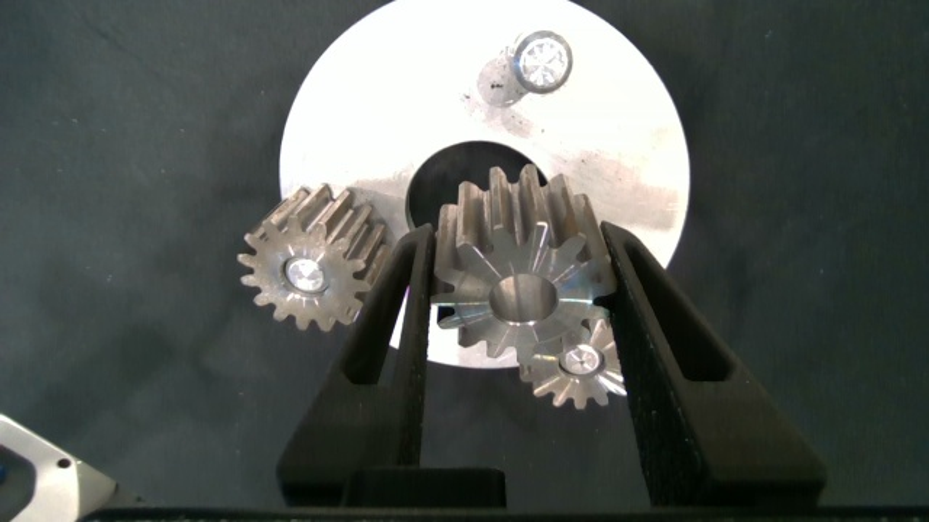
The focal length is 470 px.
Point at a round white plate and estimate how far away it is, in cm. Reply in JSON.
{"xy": [610, 145], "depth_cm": 14.9}
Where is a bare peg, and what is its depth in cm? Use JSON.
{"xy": [540, 61], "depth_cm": 13.3}
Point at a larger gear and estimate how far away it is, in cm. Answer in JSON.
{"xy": [518, 276], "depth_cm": 10.9}
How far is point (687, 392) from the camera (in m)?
0.074
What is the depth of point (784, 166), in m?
0.151
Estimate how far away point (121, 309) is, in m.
0.201
